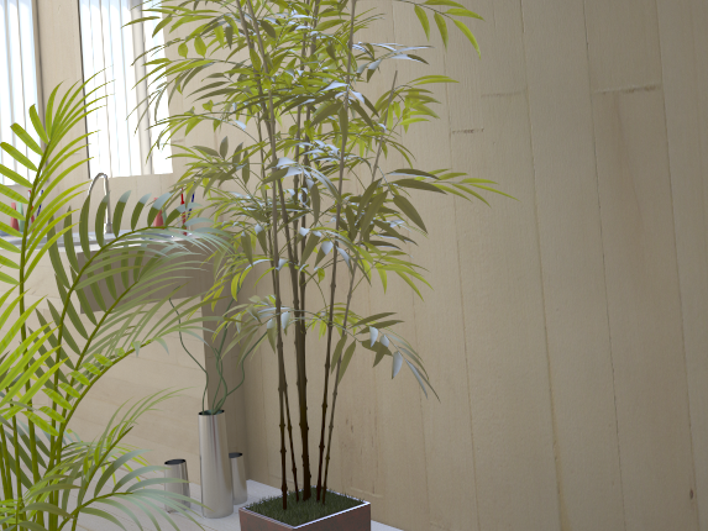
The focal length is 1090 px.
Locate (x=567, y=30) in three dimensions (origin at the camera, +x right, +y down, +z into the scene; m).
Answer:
(0.47, -0.51, 2.35)

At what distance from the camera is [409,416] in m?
2.93

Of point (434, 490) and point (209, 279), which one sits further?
point (209, 279)

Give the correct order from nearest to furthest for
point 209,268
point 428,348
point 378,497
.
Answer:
point 428,348
point 378,497
point 209,268

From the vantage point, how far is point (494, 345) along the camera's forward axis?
104 inches

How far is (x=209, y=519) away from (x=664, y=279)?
61.9 inches

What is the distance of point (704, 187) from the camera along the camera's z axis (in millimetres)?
2146

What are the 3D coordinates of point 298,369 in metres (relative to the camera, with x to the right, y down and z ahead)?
(-0.12, 0.22, 2.40)

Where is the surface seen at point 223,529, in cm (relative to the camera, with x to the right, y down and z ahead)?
(-36, 71, 312)

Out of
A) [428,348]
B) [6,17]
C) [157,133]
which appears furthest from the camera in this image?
[6,17]

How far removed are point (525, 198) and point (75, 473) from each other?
45.3 inches

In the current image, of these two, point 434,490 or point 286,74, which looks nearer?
point 286,74

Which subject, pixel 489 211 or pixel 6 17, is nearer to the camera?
pixel 489 211

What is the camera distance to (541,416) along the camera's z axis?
2.57m

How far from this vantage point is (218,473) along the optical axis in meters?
3.20

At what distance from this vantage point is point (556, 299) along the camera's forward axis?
8.15 ft

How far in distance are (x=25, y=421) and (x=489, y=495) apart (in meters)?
2.53

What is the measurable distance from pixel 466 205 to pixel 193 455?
1397mm

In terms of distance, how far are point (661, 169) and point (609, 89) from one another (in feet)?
0.69

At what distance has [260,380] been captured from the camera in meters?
3.47

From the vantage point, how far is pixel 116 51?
3993mm

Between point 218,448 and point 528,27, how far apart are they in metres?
1.52

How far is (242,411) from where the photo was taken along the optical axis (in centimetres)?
355
